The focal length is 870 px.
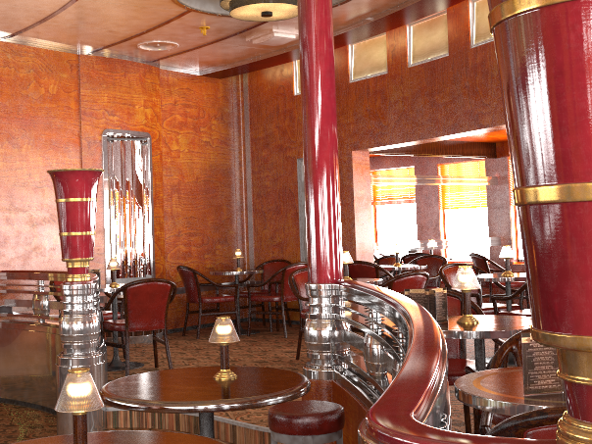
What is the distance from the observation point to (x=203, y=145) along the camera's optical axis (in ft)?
35.6

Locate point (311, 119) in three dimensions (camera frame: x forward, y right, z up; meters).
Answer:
(5.01, 0.09, 0.59)

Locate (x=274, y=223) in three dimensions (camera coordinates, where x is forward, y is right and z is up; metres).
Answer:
(11.07, -0.27, -0.02)

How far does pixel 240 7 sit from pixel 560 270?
6455mm

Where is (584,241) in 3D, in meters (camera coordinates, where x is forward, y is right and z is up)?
(1.01, 0.33, -0.02)

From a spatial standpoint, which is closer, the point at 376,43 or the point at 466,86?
the point at 466,86

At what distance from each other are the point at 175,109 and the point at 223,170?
43.8 inches

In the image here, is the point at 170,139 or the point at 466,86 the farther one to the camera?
the point at 170,139

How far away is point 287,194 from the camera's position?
1090 cm

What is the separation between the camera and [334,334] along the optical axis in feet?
16.2

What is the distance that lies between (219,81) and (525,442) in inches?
405

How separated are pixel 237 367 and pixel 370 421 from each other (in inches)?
104

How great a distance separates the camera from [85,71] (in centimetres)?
931

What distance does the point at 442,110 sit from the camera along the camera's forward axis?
875 centimetres

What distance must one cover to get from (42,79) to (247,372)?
240 inches

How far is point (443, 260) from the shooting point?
1032 centimetres

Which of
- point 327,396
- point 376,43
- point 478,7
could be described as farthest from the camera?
point 376,43

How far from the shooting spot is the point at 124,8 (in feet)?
25.1

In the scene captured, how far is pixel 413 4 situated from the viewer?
781cm

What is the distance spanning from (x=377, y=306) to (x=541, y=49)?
2957 millimetres

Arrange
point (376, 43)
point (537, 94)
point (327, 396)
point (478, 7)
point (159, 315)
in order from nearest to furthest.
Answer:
point (537, 94), point (327, 396), point (159, 315), point (478, 7), point (376, 43)

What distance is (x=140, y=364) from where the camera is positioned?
25.7 ft

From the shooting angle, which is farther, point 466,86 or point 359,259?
point 359,259
